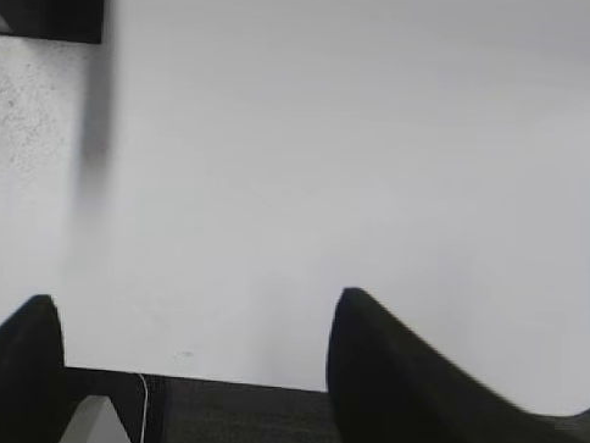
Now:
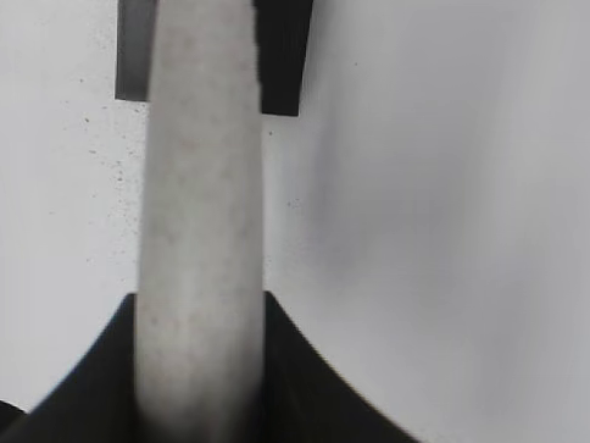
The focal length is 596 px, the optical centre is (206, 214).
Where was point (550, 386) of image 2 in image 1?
[332, 262]
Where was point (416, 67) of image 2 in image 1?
[186, 4]
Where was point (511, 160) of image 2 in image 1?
[264, 69]
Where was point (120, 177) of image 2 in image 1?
out of view
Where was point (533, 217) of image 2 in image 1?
[288, 113]
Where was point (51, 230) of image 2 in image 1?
out of view
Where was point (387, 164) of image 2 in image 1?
[174, 74]
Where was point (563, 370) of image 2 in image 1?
[340, 246]
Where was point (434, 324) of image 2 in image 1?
[228, 207]
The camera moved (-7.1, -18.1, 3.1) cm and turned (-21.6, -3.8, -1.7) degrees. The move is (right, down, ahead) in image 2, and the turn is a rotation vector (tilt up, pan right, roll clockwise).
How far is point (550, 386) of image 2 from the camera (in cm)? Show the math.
In image 1: (332, 262)
Lens distortion: small
Corrected for the turn = (332, 262) rotated by (21.6, 3.8, 1.7) degrees = (382, 35)
Parallax in y = 35 - 386 = -351 px
Pixels from centre = 35 - 214 = -179 px
Depth = (focal length · move down - pixels from centre · move ahead) / parallax = (596 · (-18.1) - (-179) · 3.1) / (-351) = (-10787.6 - (-554.9)) / (-351) = -10232.7 / (-351) = 29.2 cm
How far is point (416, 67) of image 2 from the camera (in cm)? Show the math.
In image 1: (186, 4)
Lens distortion: small
Corrected for the turn = (186, 4) rotated by (21.6, 3.8, 1.7) degrees = (238, -304)
Parallax in y = -304 - 67 = -371 px
Pixels from centre = -304 - 214 = -518 px
Depth = (focal length · move down - pixels from centre · move ahead) / parallax = (596 · (-18.1) - (-518) · 3.1) / (-371) = (-10787.6 - (-1605.8)) / (-371) = -9181.8 / (-371) = 24.7 cm
